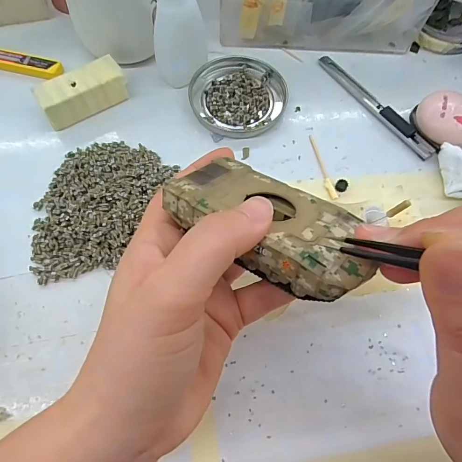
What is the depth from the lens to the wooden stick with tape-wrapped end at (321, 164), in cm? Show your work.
Edge pixels: (308, 136), (335, 200)
Physical span parallel to the image plane ≈ 5.3 cm
Span in pixels = √((335 - 308)² + (200 - 136)²) = 69 px
Focal length ≈ 360 px
Distance = focal length × physical span / span in pixels = 360 × 5.3 / 69 = 27.7 cm
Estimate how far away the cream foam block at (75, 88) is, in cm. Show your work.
Edge pixels: (41, 109), (122, 71)
Physical span parallel to the image plane ≈ 7.0 cm
Span in pixels = √((122 - 41)² + (109 - 71)²) = 89 px
Distance = focal length × physical span / span in pixels = 360 × 7.0 / 89 = 28.3 cm
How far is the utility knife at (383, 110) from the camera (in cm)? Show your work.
Edge pixels: (321, 56), (432, 156)
Physical span parallel to the image plane ≈ 12.5 cm
Span in pixels = √((432 - 321)² + (156 - 56)²) = 149 px
Distance = focal length × physical span / span in pixels = 360 × 12.5 / 149 = 30.2 cm
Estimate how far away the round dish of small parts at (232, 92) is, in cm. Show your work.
Edge pixels: (187, 95), (288, 95)
Physical span parallel to the image plane ≈ 8.4 cm
Span in pixels = 288 - 187 = 101 px
Distance = focal length × physical span / span in pixels = 360 × 8.4 / 101 = 29.9 cm
